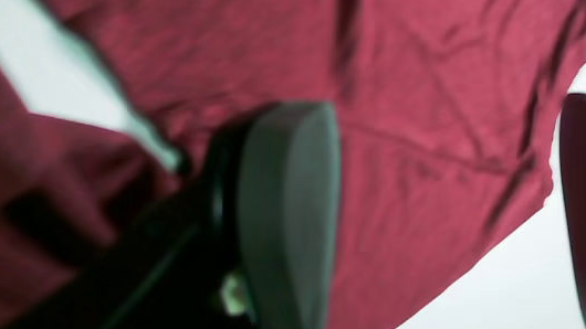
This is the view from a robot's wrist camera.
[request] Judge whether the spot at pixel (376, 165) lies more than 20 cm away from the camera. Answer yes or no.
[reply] Yes.
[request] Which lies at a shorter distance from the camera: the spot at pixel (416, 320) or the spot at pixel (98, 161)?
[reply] spot at pixel (98, 161)
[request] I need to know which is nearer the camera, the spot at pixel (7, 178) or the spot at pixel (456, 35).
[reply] spot at pixel (7, 178)
